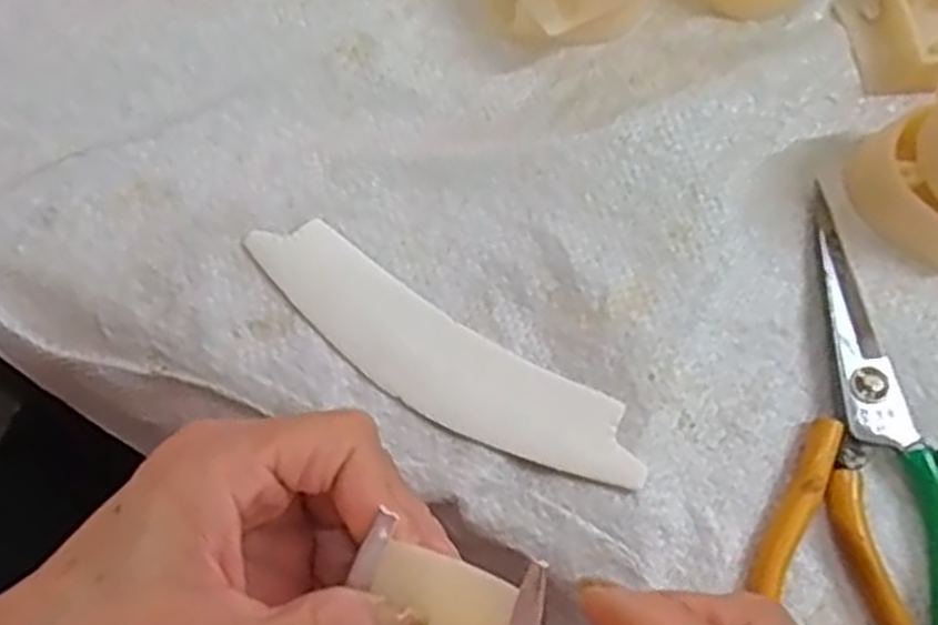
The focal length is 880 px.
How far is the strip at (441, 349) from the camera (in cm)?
30.6
